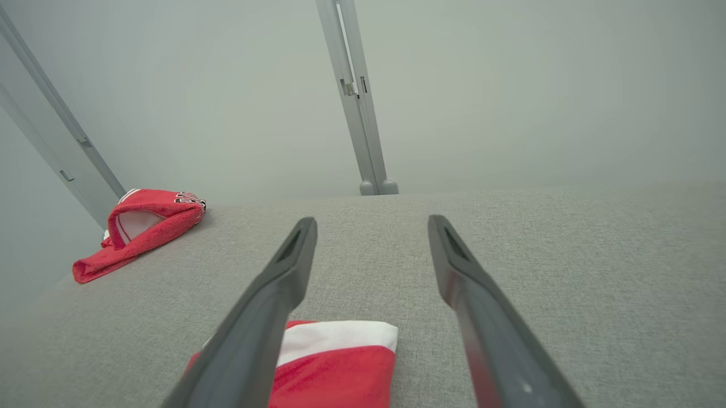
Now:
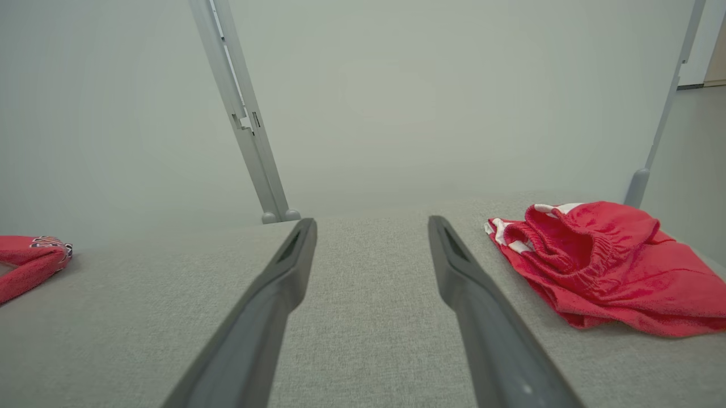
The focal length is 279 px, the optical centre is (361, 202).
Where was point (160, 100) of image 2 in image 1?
[274, 66]
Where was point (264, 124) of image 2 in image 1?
[370, 90]
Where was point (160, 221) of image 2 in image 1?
[270, 182]
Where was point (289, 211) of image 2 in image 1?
[387, 181]
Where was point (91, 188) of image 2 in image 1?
[215, 149]
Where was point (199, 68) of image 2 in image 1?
[311, 31]
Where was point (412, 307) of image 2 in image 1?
[571, 321]
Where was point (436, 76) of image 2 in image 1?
[586, 27]
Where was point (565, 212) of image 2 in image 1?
out of view
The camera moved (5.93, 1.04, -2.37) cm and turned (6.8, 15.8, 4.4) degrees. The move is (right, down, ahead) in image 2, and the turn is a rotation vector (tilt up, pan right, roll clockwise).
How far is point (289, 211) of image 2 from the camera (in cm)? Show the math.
Same point in image 1: (387, 181)
Lens distortion: small
With the camera's turn undone = (387, 181) rotated by (-6.8, -15.8, -4.4) degrees = (309, 215)
Disparity in x = 309 − 289 = 20 px
Pixels from centre = 309 − 361 = -52 px
Depth = (focal length × move right − pixels from centre × move ahead) ÷ disparity = (279 × 5.93 − (-52) × (-2.37)) ÷ 20 = (1654.47 − 123.24) ÷ 20 = 1531.23 ÷ 20 = 76.6 cm
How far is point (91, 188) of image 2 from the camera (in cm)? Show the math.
Same point in image 1: (215, 149)
Lens distortion: too large to triangulate
Depth by eye ≈ 73.6 cm
